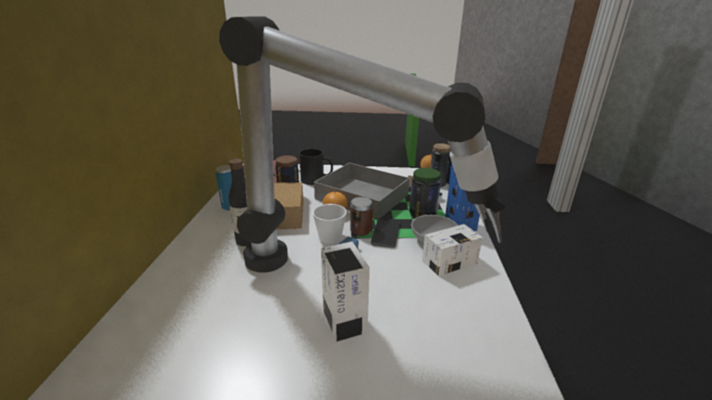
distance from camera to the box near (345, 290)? 66.8 cm.
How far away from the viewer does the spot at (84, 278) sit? 71.6 cm.
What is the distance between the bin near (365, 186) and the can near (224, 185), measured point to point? 47.2 cm.
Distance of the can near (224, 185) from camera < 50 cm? No.
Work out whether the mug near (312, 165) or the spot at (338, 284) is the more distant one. The mug near (312, 165).
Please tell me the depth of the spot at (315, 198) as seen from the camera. 124.3 cm.
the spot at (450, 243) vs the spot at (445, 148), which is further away The spot at (445, 148).
